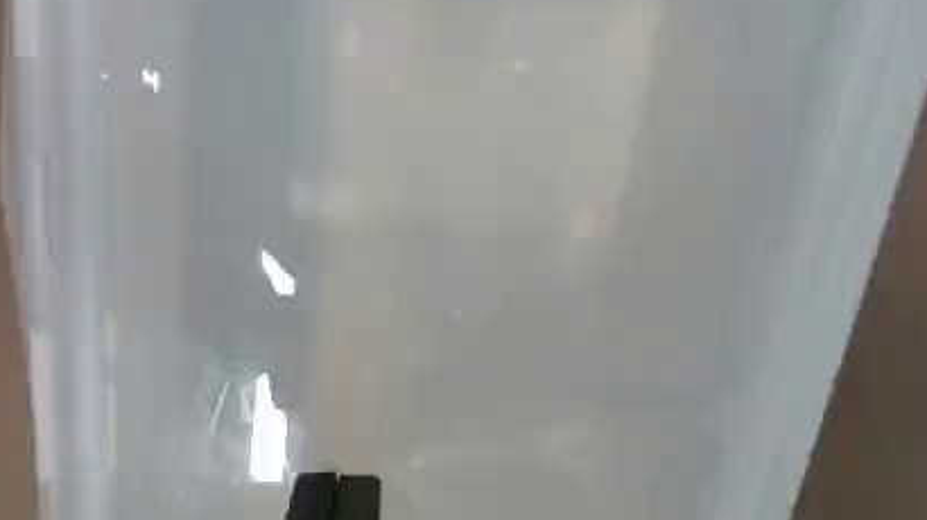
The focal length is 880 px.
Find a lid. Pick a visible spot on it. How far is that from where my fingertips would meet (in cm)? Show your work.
Where the fingertips would meet: at (343, 512), depth ≈ 15.6 cm
Lid: at (503, 91), depth ≈ 25.5 cm
Forward = object depth - fingertip depth = 25.5 - 15.6 = 9.9 cm
Right of the fingertips ≈ 4.1 cm
Down from the fingertips ≈ -8.8 cm
Straight-line distance = √(forward² + right² + down²) = √(9.9² + 4.1² + (-8.8)²) = 13.9 cm
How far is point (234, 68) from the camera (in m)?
0.250
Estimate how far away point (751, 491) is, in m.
0.311
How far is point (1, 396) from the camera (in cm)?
31.3
